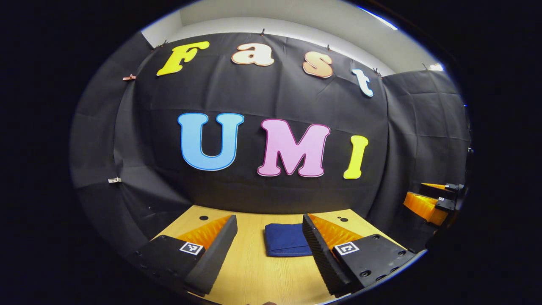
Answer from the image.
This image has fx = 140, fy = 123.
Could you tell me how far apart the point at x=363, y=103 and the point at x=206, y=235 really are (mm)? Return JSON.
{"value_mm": 941}
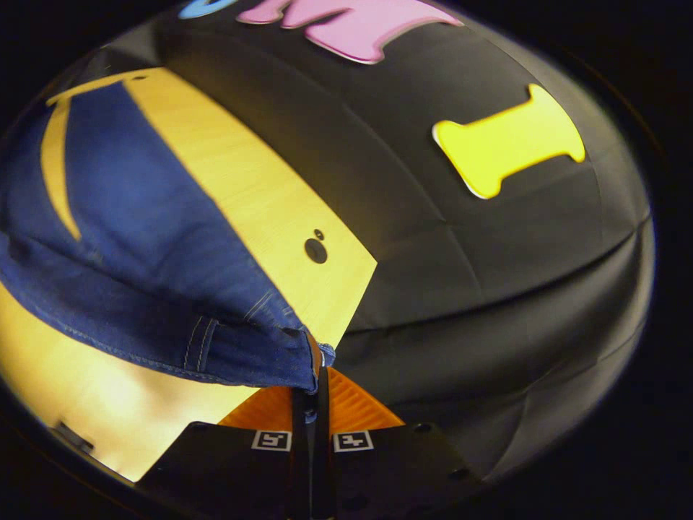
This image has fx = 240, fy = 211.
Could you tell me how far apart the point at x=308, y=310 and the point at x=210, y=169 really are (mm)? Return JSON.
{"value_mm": 345}
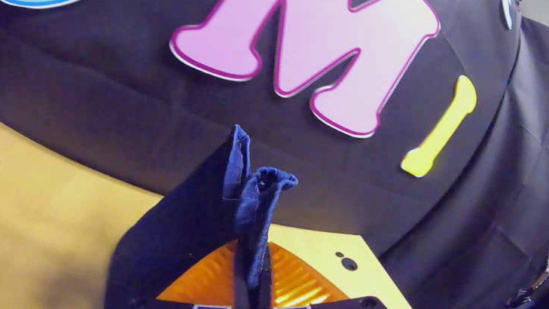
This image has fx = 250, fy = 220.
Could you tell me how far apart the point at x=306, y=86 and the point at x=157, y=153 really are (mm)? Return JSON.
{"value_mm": 271}
